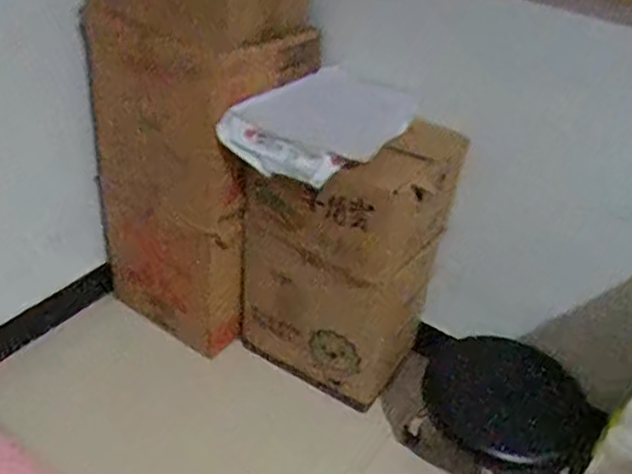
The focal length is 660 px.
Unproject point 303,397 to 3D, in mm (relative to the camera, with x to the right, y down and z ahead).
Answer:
(-26, 340, 1407)

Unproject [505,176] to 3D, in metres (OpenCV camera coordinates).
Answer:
(0.348, -0.111, 1.215)

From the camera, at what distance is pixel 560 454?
1.17 metres

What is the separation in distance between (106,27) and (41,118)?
39.2 cm

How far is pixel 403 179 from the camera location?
1.13 m

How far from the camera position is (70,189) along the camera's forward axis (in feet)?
5.25

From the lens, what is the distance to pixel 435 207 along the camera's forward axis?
1.25 meters

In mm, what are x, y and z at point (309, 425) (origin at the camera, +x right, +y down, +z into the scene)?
(-14, 402, 1417)

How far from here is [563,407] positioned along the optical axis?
1.18 metres

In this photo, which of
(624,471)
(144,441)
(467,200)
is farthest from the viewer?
(144,441)

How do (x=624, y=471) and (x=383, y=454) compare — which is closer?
(x=624, y=471)

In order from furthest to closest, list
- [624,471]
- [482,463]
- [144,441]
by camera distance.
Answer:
[144,441]
[482,463]
[624,471]

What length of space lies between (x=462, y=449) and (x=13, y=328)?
1085 millimetres

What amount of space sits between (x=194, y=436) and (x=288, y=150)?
723 mm

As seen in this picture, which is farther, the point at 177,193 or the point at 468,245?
the point at 468,245

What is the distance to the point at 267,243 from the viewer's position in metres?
1.30

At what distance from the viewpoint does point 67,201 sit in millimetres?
1585

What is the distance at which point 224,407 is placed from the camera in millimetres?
1465

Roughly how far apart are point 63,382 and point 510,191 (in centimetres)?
104.3

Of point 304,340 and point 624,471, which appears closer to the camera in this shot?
point 624,471

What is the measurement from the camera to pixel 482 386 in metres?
1.24

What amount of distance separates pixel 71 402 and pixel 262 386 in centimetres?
43.4

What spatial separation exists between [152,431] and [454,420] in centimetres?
67.7
